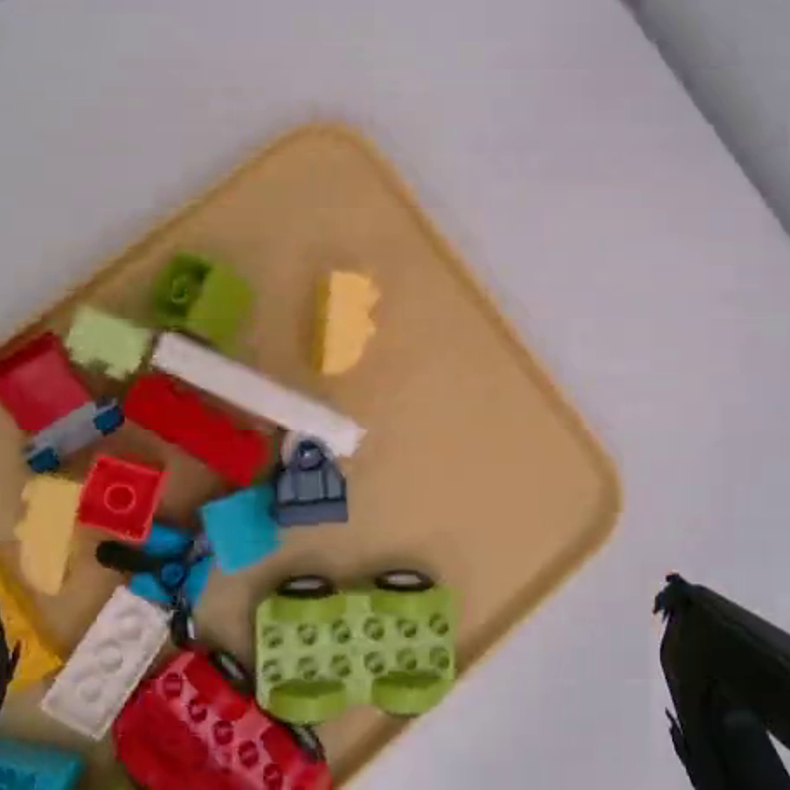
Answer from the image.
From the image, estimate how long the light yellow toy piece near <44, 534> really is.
48 mm.
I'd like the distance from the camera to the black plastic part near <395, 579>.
330 mm.
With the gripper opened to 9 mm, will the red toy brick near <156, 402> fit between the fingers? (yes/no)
No.
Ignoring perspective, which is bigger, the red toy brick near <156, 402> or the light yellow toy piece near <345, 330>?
The red toy brick.
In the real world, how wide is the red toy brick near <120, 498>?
32 mm.
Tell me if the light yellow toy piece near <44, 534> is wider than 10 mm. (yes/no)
Yes.
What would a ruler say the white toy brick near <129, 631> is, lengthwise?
64 mm.
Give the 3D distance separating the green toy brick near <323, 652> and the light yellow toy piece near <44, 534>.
136 mm.
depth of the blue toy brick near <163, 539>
305 mm.
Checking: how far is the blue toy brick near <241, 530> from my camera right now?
303 mm.
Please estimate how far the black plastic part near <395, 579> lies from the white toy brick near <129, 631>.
127 mm.
